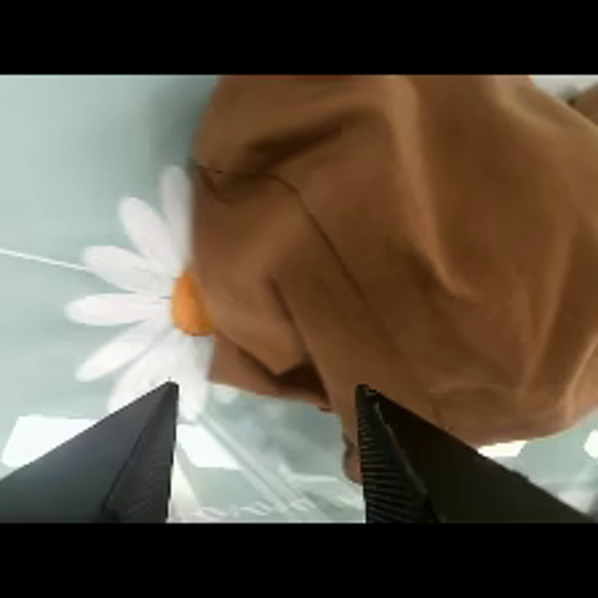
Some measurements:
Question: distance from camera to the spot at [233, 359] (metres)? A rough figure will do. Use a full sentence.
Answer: The spot at [233, 359] appears at a camera distance of 0.28 metres.

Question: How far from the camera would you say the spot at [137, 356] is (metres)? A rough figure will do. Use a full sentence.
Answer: The z-distance from the camera to the spot at [137, 356] is 0.26 metres.

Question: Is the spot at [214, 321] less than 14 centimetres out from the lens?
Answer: No.

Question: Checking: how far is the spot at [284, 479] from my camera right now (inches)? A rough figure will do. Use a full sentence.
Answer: Along the camera's viewing axis, the spot at [284, 479] is 14 inches out.

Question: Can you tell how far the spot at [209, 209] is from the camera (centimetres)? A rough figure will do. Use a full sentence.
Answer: The camera is separated from the spot at [209, 209] by 25 centimetres.

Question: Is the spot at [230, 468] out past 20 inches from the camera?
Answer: No.

